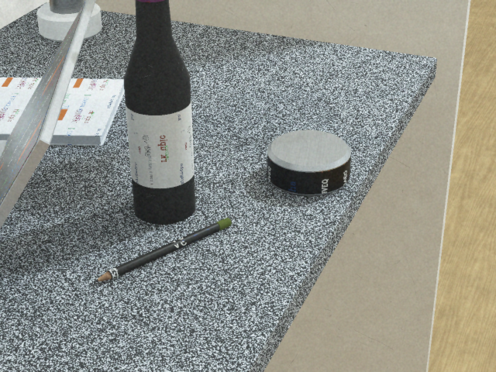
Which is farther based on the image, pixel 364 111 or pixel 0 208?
pixel 364 111

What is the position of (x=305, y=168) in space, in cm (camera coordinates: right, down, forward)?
(5.6, -1.7, 92.0)

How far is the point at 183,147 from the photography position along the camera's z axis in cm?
86.5

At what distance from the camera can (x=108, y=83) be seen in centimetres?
114.6

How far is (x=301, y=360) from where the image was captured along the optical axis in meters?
1.781

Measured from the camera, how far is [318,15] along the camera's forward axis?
143.1 centimetres

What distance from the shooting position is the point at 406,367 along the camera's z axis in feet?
5.551

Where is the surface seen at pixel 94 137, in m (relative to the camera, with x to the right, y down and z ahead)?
(-0.168, -0.053, 1.031)

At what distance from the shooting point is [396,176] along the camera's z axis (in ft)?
4.960

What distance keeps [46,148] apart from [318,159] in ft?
1.097

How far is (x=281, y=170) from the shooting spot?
931mm

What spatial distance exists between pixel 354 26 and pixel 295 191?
21.79 inches

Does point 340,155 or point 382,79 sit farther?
point 382,79

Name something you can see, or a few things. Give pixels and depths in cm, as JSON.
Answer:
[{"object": "can", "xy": [308, 163], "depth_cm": 92.5}]

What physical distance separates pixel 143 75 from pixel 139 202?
132 mm

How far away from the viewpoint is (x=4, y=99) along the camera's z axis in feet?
3.638

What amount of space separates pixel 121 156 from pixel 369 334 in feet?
2.681
